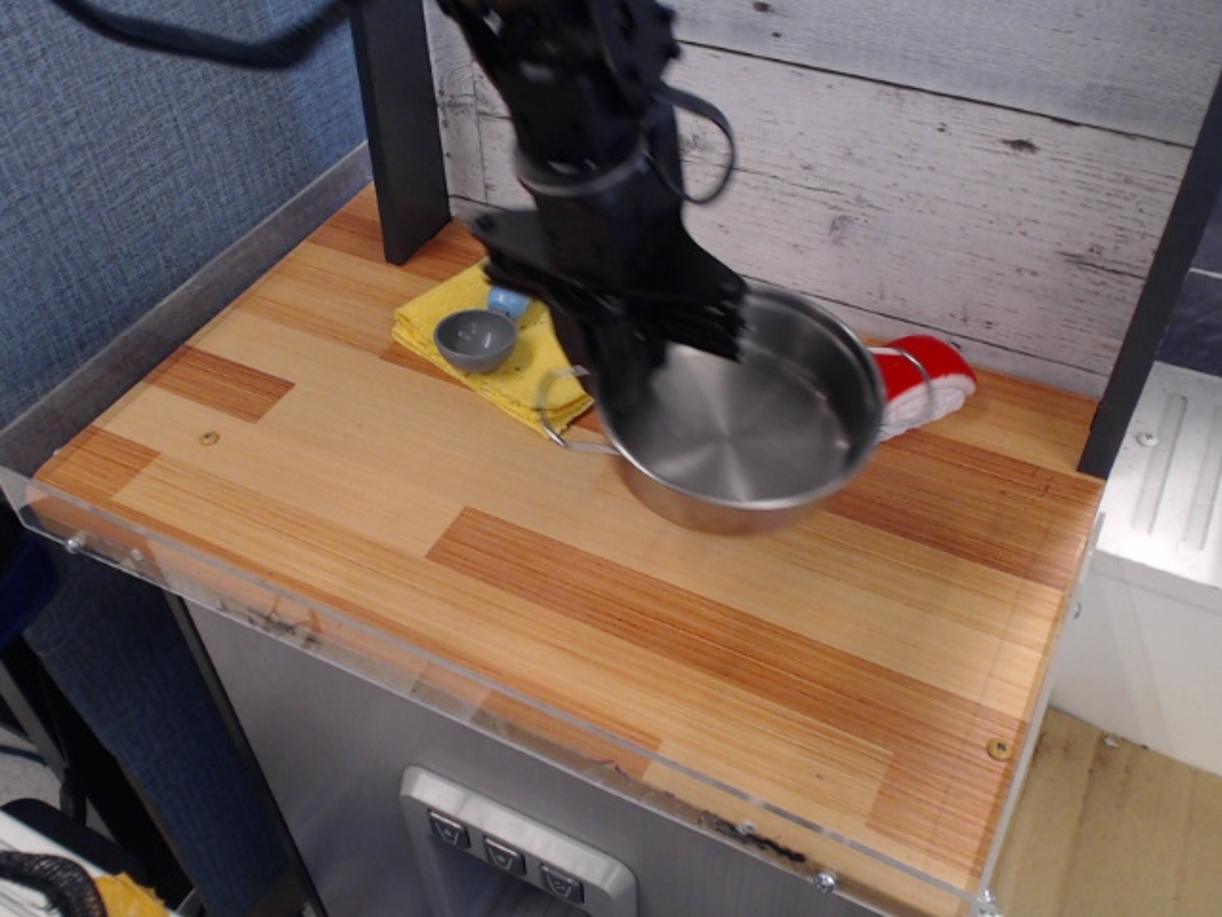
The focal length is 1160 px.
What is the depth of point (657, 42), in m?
0.327
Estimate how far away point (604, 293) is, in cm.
39.3
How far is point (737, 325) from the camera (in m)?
0.373
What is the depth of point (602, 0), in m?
0.288
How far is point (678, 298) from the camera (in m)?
0.364
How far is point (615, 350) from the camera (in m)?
0.393
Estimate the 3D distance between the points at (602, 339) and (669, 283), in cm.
5.4
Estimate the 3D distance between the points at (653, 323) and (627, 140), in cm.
6.7
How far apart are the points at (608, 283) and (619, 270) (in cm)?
0.8
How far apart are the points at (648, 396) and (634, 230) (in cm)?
6.9
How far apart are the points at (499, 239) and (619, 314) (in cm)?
4.9
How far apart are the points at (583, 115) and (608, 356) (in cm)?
11.8
